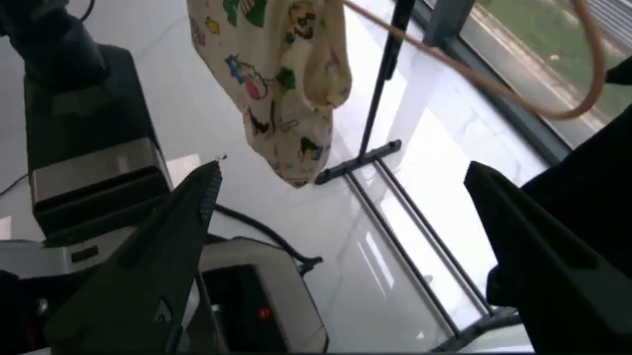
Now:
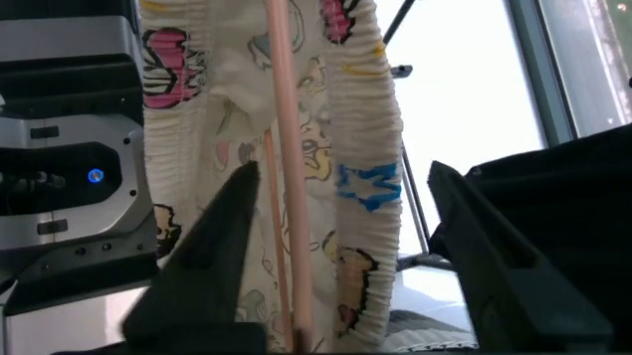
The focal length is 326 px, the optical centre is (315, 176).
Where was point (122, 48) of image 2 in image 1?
[150, 161]
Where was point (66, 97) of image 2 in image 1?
[101, 219]
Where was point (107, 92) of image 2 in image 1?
[139, 205]
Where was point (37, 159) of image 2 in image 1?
[77, 282]
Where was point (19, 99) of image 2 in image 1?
[59, 232]
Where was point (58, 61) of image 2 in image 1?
[94, 186]
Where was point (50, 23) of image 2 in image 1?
[86, 158]
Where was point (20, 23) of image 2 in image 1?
[61, 164]
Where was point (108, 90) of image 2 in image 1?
[140, 203]
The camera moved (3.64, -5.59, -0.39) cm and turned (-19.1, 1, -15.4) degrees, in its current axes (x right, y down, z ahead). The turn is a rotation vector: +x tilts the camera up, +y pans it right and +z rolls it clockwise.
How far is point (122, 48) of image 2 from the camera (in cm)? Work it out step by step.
In image 1: (150, 161)
Lens distortion: small
With the camera's turn undone = (150, 161) rotated by (19.1, -1, 15.4) degrees = (152, -4)
Disparity in y = -4 - 48 = -52 px
Pixels from centre = -4 - 176 = -180 px
Depth = (focal length * move down - pixels from centre * move ahead) / disparity = (326 * (-5.59) - (-180) * (-0.39)) / (-52) = (-1822.34 - 70.2) / (-52) = -1892.54 / (-52) = 36.4 cm
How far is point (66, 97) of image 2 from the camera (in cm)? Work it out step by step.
In image 1: (101, 219)
Lens distortion: small
With the camera's turn undone = (101, 219) rotated by (19.1, -1, 15.4) degrees = (95, 47)
Disparity in y = 47 - 97 = -50 px
Pixels from centre = 47 - 176 = -129 px
Depth = (focal length * move down - pixels from centre * move ahead) / disparity = (326 * (-5.59) - (-129) * (-0.39)) / (-50) = (-1822.34 - 50.31) / (-50) = -1872.65 / (-50) = 37.5 cm
